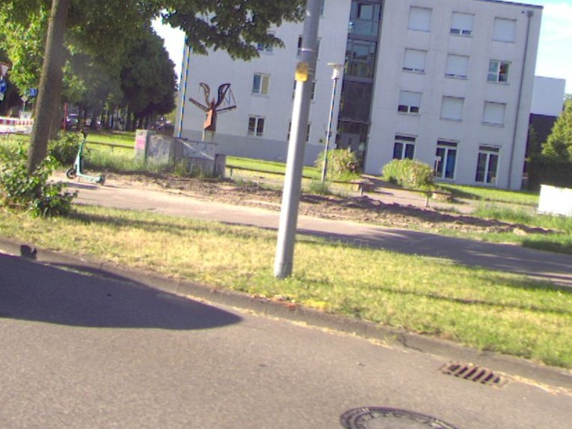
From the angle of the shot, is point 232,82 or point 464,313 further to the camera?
point 232,82

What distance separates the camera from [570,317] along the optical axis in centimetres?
812

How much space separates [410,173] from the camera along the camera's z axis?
1556 inches

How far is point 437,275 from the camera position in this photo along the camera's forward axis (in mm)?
10022

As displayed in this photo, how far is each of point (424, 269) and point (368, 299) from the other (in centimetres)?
291

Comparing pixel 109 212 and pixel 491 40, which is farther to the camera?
pixel 491 40

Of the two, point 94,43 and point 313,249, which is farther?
point 94,43

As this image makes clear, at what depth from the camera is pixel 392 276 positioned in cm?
943

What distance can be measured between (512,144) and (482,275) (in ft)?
137

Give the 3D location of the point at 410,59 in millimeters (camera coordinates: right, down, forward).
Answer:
(8257, -9936, 48819)

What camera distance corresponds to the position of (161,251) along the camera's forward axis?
9.21 metres

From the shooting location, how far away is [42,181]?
11.3 m

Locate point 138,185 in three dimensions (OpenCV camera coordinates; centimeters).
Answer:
(-384, -72, 1898)

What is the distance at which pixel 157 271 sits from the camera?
7.94 metres

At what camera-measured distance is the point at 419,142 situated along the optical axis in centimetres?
4932

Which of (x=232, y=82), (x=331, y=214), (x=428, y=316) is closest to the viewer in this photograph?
(x=428, y=316)

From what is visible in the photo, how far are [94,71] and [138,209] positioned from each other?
11.0 metres

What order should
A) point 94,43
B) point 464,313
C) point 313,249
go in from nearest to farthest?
point 464,313, point 313,249, point 94,43

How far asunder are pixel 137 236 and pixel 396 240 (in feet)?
17.8

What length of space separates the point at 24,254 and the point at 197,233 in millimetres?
3315

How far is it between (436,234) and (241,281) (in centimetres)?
823

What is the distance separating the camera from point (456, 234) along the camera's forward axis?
15928 mm

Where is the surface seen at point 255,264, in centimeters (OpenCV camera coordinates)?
(-38, 58, 911)
